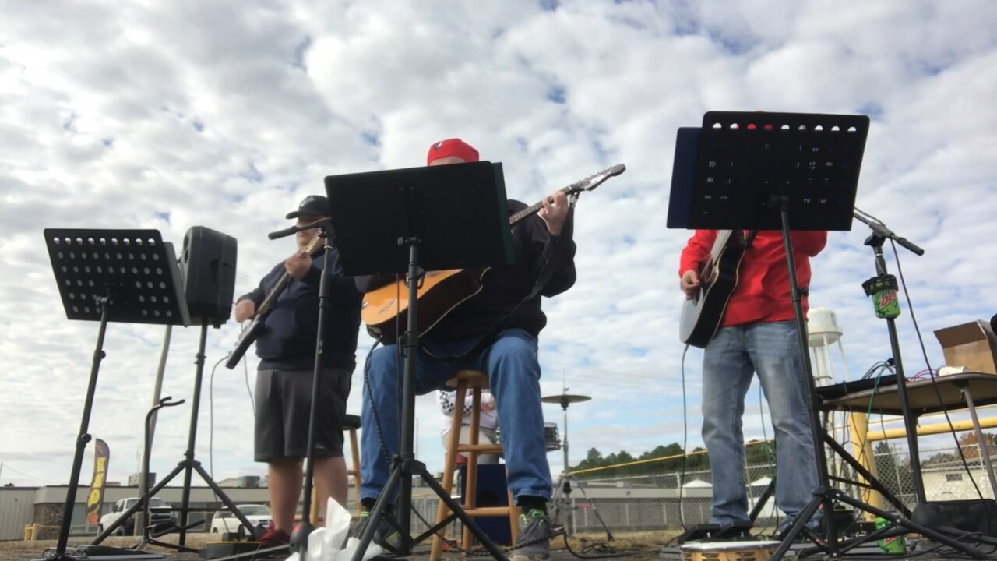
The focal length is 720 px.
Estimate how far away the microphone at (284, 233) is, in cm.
305.3
